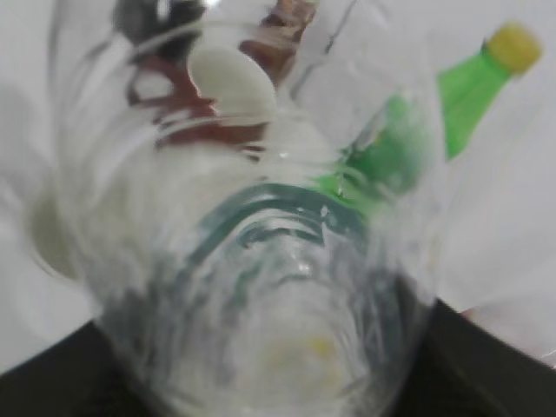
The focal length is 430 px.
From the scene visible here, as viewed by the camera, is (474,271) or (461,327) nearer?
(461,327)

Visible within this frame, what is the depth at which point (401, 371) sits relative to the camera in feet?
0.286

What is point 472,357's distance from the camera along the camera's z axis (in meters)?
0.069

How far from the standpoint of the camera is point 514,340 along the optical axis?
43.8 centimetres

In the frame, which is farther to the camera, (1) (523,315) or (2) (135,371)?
(1) (523,315)

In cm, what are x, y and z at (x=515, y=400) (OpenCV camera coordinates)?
(3.1, 2.7, 5.6)

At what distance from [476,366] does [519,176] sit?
16.68 inches

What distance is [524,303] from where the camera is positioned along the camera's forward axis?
1.465ft

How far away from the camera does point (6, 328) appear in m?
0.321

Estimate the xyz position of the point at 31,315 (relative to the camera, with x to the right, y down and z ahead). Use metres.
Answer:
(-0.192, 0.095, 0.332)

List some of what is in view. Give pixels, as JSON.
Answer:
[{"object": "cestbon", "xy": [261, 261]}]

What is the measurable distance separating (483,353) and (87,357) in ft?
0.214

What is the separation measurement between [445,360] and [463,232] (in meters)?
0.399

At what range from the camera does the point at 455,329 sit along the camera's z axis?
3.10 inches

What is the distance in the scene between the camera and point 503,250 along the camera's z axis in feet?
1.452

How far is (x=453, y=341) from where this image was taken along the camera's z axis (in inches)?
2.93

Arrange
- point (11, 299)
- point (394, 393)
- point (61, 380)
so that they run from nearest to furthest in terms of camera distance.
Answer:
1. point (61, 380)
2. point (394, 393)
3. point (11, 299)
